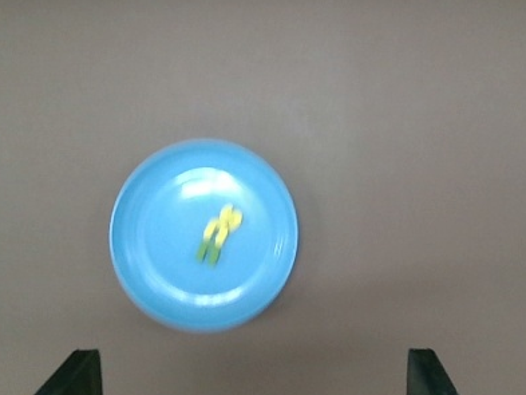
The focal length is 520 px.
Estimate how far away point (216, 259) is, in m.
0.563
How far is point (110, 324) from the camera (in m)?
0.564
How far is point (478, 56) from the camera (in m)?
0.593
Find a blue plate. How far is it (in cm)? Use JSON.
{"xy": [176, 197], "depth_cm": 56.6}
